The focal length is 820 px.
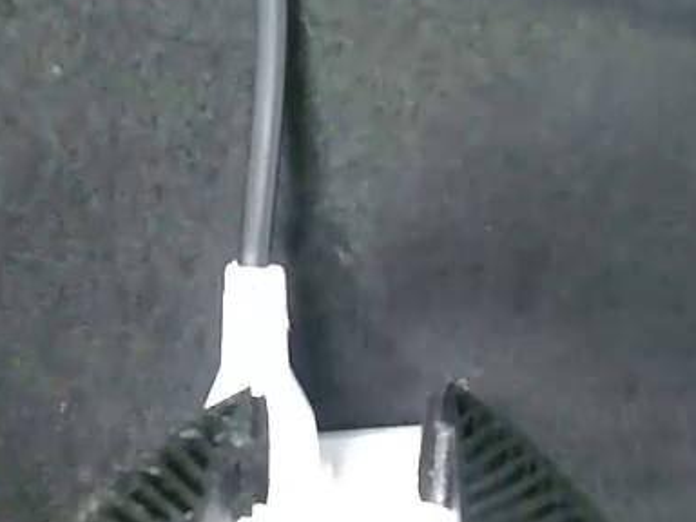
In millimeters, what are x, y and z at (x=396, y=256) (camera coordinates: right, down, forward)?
(8, -1, 142)

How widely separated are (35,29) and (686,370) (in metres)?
0.12

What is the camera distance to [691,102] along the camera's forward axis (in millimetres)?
131

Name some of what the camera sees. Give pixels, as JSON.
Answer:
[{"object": "grey cable", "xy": [269, 66]}]

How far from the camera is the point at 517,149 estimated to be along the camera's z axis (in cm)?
13.5

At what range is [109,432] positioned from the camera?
0.516ft

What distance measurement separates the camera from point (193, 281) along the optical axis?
145 millimetres

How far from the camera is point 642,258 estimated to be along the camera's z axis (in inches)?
5.56

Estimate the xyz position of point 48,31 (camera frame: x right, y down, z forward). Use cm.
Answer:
(-4.7, -3.6, 13.0)

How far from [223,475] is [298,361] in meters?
0.04

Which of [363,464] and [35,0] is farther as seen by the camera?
[363,464]

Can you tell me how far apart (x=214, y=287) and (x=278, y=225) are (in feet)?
0.05

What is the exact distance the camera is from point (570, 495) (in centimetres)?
10.4

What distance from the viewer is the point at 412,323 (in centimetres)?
14.7

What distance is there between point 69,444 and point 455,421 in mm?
81

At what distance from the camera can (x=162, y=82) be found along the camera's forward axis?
132 mm
